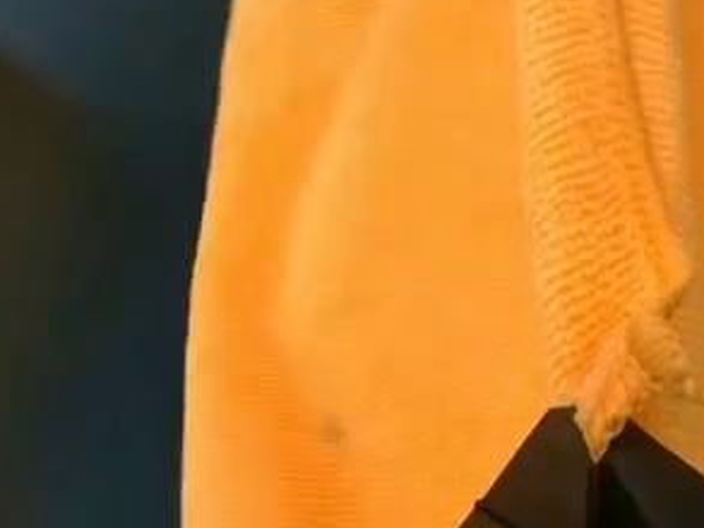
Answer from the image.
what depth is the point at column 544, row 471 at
8.0 centimeters

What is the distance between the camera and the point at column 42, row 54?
30.9 centimeters

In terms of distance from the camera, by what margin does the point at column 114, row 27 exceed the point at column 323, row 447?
11.0 centimeters

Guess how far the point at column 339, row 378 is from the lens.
19.2 centimeters

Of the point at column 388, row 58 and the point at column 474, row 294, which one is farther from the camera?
the point at column 388, row 58

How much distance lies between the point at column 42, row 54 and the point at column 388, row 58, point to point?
15.1 centimeters

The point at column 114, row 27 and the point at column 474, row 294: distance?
18.1 centimeters

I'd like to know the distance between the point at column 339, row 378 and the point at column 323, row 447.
1.7 centimeters

